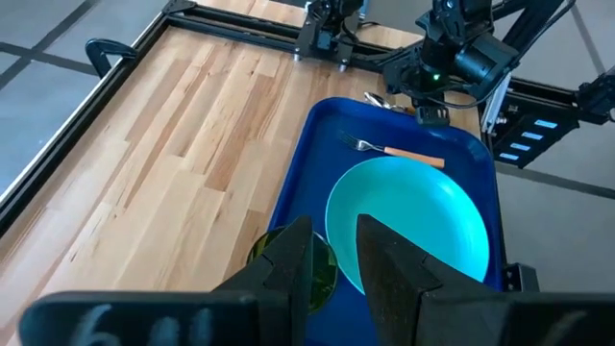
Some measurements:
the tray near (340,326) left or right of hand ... Right
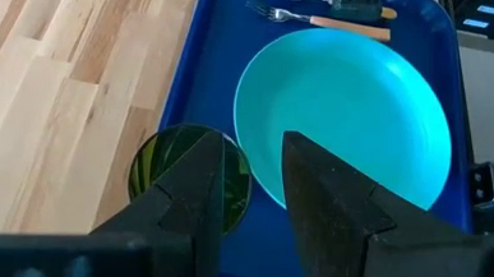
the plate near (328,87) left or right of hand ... Right
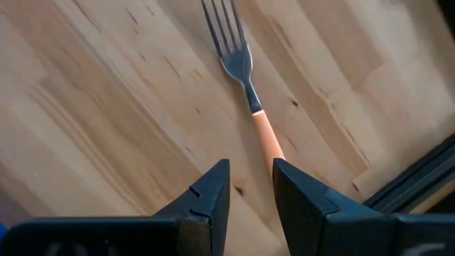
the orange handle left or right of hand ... Right
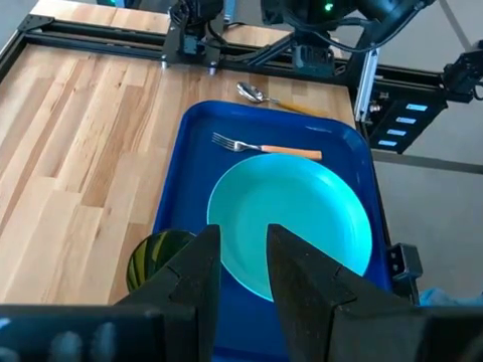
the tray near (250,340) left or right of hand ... Right
